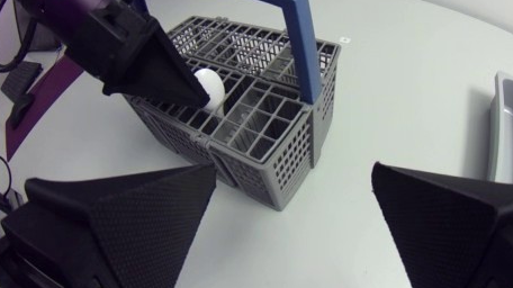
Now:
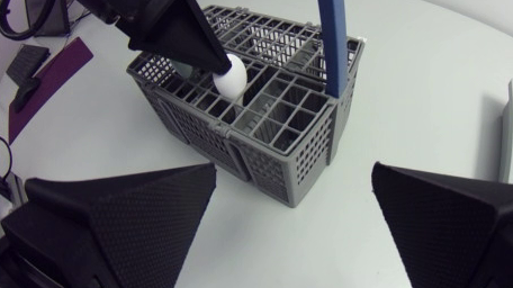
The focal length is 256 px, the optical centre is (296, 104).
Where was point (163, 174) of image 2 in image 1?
on the gripper
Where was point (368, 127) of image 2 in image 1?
[352, 128]
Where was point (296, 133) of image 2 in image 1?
[271, 141]
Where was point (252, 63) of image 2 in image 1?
[230, 74]
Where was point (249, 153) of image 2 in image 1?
[230, 161]
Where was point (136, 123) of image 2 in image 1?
[128, 135]
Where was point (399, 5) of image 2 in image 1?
[383, 2]
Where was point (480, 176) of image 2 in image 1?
[469, 171]
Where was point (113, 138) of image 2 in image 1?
[106, 151]
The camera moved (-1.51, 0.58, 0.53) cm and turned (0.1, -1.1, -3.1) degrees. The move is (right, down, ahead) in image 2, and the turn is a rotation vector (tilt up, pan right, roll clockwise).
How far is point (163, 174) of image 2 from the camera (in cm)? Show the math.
In image 1: it moves with the camera, so can't triangulate
Depth ≈ 6.5 cm
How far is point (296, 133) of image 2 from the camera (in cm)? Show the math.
In image 1: (271, 141)
Lens distortion: small
With the camera's turn undone = (271, 141) rotated by (-0.1, 1.1, 3.1) degrees = (274, 140)
Shift in x = 274 - 296 = -22 px
Pixels from centre = 274 - 296 = -22 px
Depth = (focal length × move right - pixels from centre × move ahead) / shift = (256 × (-1.51) - (-22) × 0.53) / (-22) = (-386.56 - (-11.66)) / (-22) = -374.9 / (-22) = 17.0 cm
